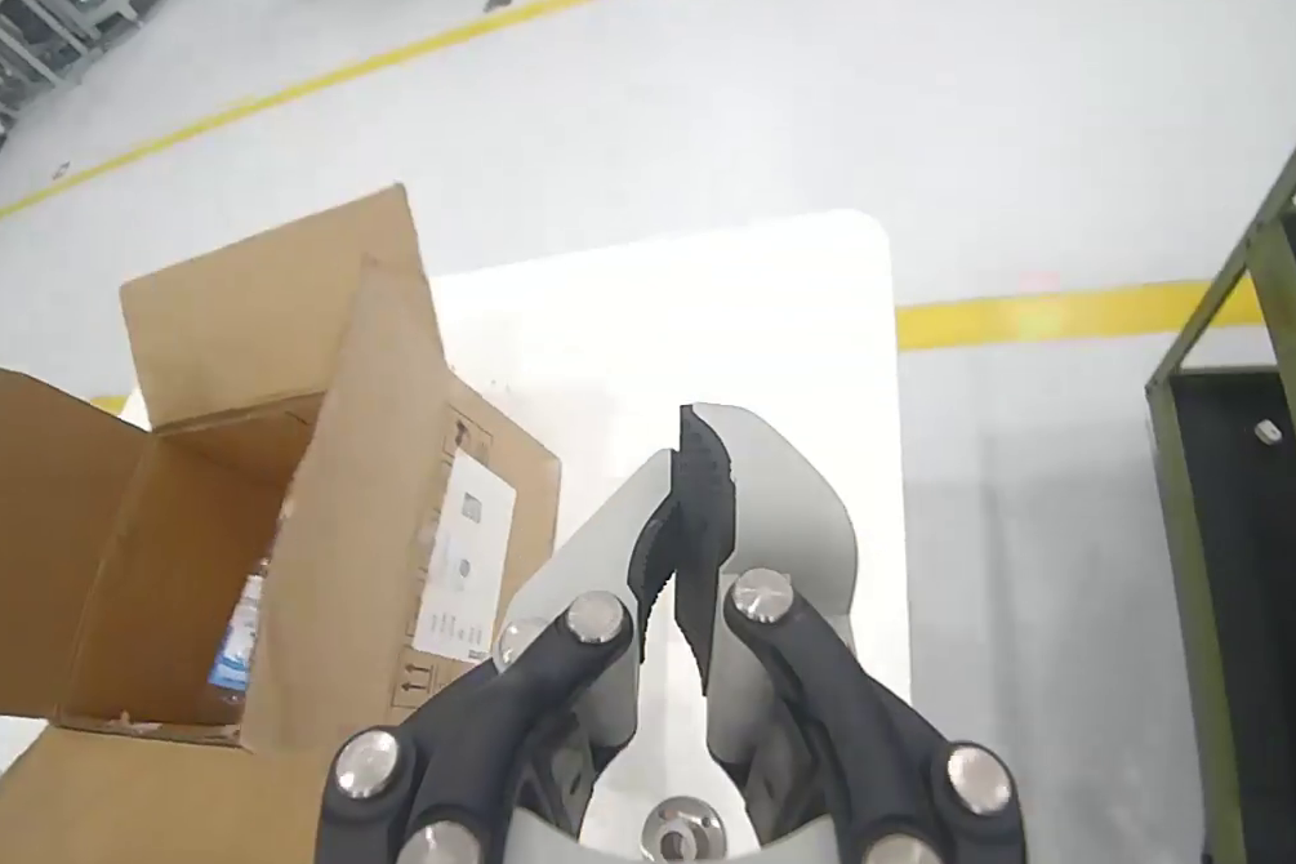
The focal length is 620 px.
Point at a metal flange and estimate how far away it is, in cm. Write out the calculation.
Position in the image: (680, 831)
Endpoints: (642, 829), (725, 829)
Size in pixels = 725 - 642 = 83 px
Real size ~ 5.6 cm
Depth = focal length * real size / size in pixels = 620 * 5.6 / 83 = 41.8 cm
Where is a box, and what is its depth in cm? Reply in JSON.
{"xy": [178, 517], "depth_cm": 50.9}
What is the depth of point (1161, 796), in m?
0.808
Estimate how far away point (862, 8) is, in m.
1.629
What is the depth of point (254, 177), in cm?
229.2
